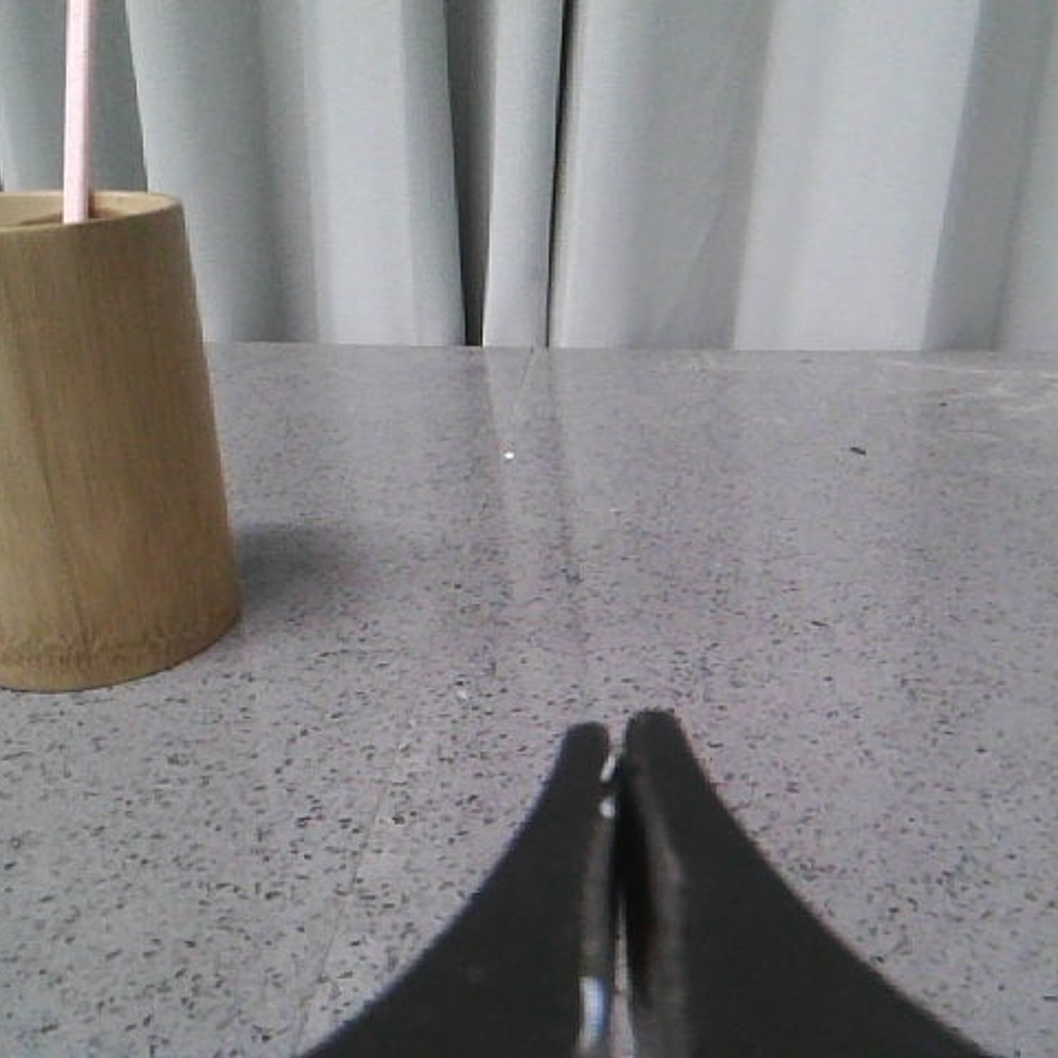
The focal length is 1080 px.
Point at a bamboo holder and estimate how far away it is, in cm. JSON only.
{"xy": [71, 483], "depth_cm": 28.4}
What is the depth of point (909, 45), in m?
0.61
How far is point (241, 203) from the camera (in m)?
0.67
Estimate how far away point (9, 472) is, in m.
0.28
